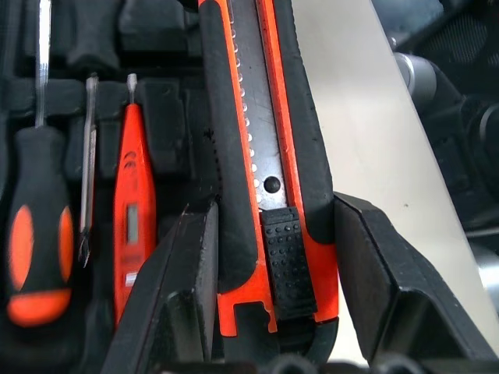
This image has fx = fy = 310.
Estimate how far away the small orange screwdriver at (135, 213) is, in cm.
13.3
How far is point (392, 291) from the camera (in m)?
0.062
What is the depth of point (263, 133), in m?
0.108
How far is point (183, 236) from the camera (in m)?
0.076
